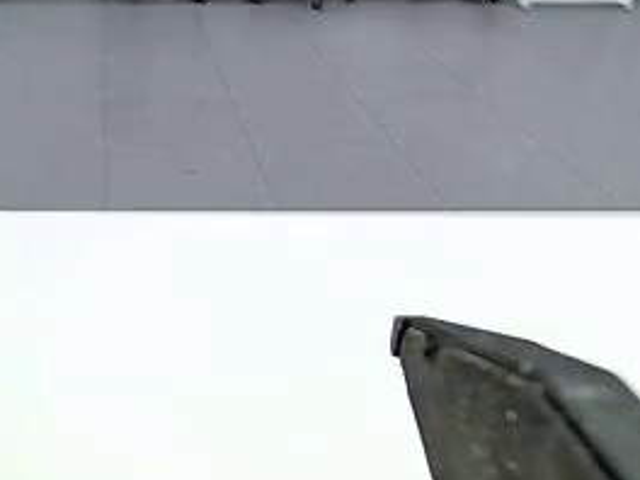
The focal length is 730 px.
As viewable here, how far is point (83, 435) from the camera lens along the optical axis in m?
0.306

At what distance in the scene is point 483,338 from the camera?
0.090 m

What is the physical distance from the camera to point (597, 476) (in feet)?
0.218

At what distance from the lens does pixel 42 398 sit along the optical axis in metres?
0.320

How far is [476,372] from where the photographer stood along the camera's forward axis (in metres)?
0.085

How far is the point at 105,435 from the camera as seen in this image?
1.010 feet
